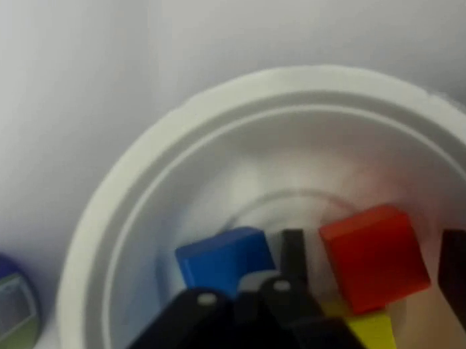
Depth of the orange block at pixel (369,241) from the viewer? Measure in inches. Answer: approximately 7.1 in
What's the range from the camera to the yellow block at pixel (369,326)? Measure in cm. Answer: approximately 18.0 cm
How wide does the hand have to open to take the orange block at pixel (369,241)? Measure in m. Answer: approximately 0.033 m
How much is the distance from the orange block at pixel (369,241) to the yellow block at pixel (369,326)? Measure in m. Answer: approximately 0.031 m
